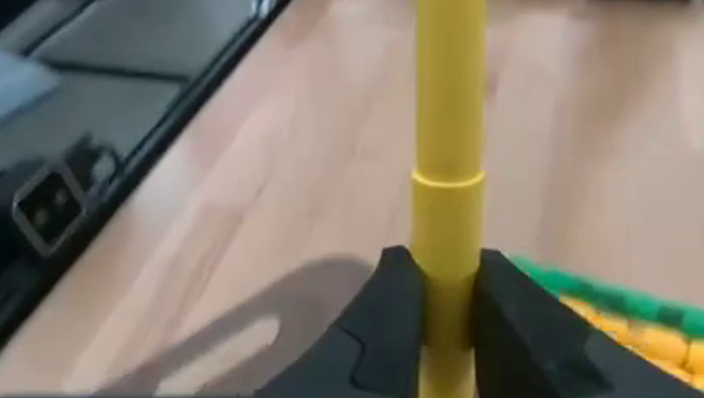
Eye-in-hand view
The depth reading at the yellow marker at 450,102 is 0.085 meters.
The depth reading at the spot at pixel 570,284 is 0.304 meters.
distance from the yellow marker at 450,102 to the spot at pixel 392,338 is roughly 0.035 meters
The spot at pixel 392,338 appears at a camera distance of 0.073 meters.
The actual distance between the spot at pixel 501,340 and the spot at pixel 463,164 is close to 0.026 meters.
